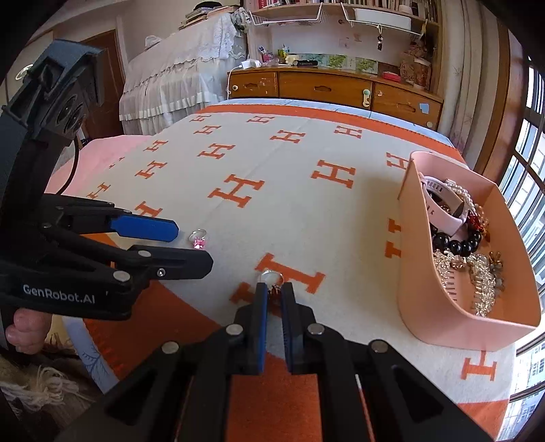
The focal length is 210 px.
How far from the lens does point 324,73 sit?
76.1 centimetres

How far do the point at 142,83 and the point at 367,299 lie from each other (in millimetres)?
2200

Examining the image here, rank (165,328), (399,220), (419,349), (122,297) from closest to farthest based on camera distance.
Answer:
(122,297), (419,349), (165,328), (399,220)

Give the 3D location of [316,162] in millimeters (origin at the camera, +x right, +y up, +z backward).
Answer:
(52, 86, -237)

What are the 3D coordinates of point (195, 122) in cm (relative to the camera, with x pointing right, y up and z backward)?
(-18.4, 26.3, -41.3)

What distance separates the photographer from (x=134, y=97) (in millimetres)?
1333

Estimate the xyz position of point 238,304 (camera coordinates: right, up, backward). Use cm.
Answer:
(-2.3, -4.5, -12.9)

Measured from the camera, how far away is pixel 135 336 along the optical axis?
4.36 inches

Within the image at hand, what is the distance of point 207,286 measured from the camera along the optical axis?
0.14m

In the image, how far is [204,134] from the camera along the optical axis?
343 mm

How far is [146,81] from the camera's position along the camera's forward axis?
1203 mm

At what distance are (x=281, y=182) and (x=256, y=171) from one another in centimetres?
3.7

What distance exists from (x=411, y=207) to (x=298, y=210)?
9.8 centimetres

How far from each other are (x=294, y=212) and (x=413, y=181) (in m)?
0.11

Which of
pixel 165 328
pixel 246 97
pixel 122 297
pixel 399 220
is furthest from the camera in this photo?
pixel 246 97

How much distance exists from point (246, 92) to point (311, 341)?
51.33 inches

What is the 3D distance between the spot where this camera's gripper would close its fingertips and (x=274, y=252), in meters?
0.03

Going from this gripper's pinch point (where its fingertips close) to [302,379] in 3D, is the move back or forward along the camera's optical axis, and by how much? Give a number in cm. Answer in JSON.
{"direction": "back", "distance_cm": 3.5}

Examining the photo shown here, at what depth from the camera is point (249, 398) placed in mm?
88

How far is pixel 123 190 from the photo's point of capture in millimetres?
242

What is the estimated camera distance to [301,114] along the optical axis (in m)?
0.38

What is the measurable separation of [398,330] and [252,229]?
0.14 metres

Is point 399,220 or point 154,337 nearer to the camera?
point 154,337

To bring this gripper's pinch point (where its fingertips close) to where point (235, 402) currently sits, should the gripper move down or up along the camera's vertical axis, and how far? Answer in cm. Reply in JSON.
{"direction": "down", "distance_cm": 5.7}

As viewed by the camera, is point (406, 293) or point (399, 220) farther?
point (399, 220)

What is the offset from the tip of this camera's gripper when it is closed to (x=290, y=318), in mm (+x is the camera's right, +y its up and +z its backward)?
(6, -1, 42)

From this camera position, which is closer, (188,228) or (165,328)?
(165,328)
